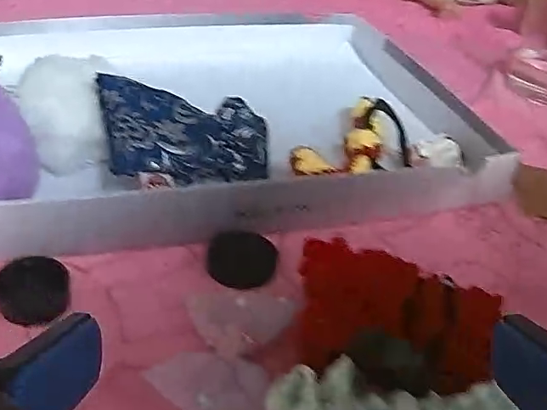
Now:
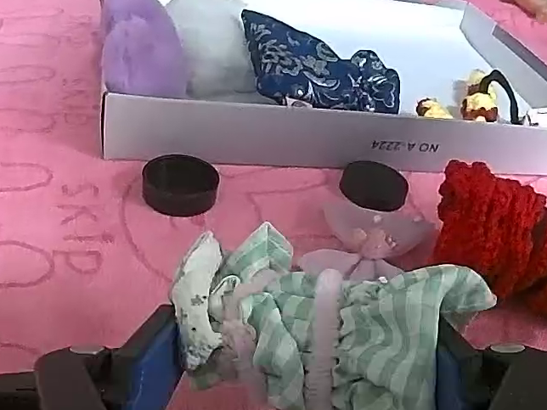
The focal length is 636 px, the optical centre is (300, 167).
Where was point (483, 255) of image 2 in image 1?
[351, 345]
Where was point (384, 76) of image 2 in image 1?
[252, 128]
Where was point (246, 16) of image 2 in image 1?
[100, 81]
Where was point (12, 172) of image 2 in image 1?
out of view
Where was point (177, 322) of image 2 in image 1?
out of view
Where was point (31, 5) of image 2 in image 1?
out of view
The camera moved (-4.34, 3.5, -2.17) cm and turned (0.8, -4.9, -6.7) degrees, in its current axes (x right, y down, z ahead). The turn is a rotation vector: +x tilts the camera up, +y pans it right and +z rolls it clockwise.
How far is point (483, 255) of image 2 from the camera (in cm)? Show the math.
Same point in image 1: (351, 345)
Lens distortion: too large to triangulate
Depth by eye ≈ 23.7 cm
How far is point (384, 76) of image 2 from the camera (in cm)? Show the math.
Same point in image 1: (252, 128)
Lens distortion: small
Without the rotation = (252, 128) rotated by (-0.8, 4.9, 6.7) degrees = (311, 135)
Disparity in x = 311 - 384 = -73 px
Pixels from centre = 311 - 300 = 11 px
Depth = (focal length × move right - pixels from centre × move ahead) / disparity = (636 × (-4.34) - 11 × (-2.17)) / (-73) = (-2760.24 - (-23.87)) / (-73) = -2736.37 / (-73) = 37.5 cm
